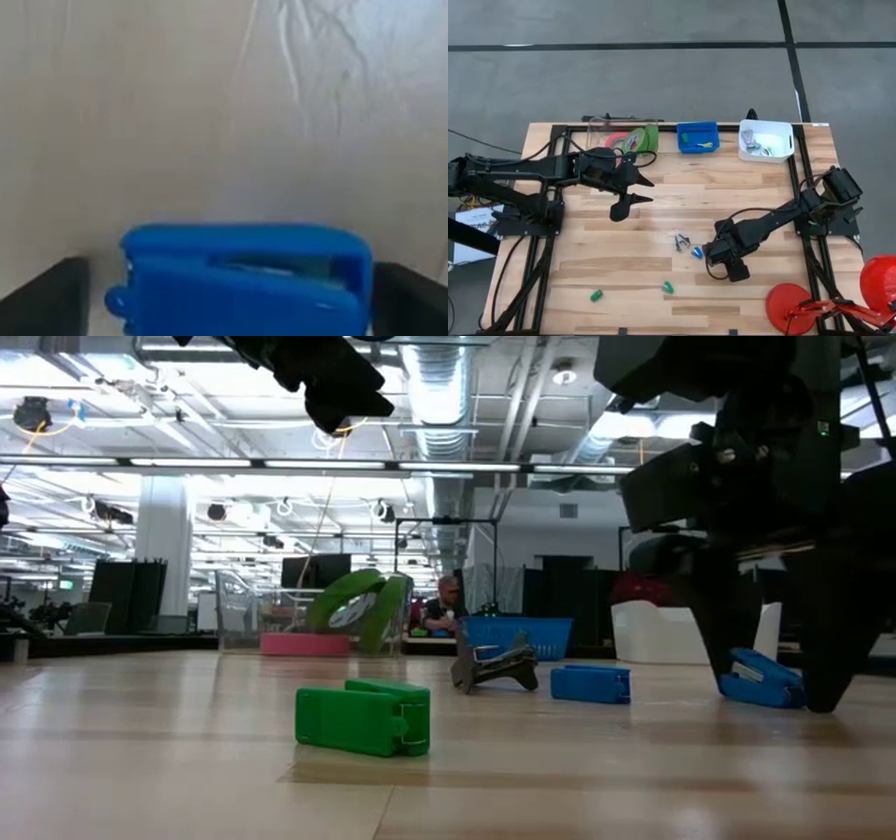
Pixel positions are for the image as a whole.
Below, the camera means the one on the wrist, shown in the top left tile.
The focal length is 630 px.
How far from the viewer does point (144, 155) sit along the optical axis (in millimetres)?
103

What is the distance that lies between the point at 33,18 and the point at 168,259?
4.3 cm

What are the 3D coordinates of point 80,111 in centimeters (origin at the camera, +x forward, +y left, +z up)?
(10.1, 2.4, 0.9)

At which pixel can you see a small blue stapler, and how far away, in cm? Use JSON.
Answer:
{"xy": [243, 307], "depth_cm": 9.1}

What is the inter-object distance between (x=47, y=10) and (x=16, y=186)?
29 millimetres

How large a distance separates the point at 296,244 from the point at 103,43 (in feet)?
0.143

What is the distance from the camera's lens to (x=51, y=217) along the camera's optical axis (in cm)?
10.5

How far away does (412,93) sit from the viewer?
104mm

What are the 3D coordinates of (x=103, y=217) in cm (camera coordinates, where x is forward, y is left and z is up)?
(10.6, 2.1, -0.8)

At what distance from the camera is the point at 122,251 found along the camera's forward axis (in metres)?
0.107

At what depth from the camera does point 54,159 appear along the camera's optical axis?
103 millimetres

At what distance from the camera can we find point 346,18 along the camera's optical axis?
0.100 metres

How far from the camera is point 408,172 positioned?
10.7 cm

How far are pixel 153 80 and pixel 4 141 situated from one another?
2.7cm

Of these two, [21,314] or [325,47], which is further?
[325,47]

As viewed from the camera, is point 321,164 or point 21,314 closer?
point 21,314

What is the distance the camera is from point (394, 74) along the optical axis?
103mm
